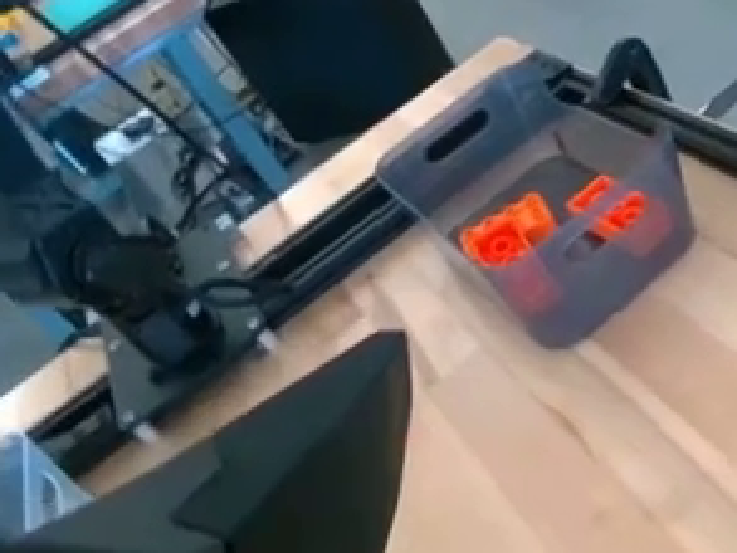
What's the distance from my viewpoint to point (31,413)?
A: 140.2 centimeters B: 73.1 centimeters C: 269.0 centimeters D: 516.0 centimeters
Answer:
B
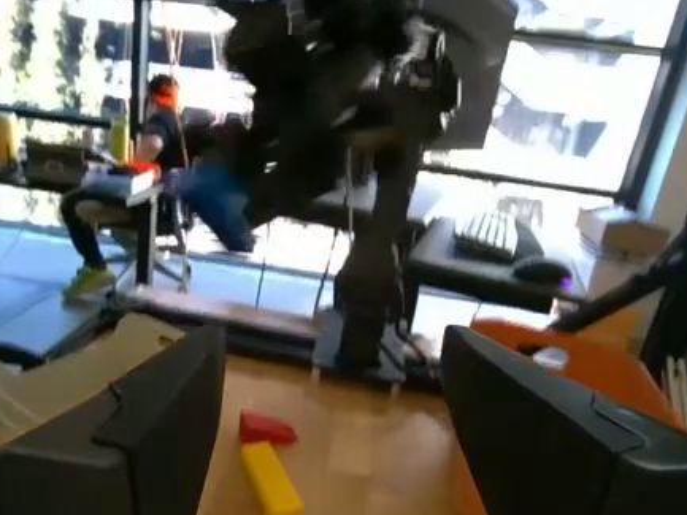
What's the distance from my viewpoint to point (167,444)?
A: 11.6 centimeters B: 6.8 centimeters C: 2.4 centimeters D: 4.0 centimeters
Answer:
B
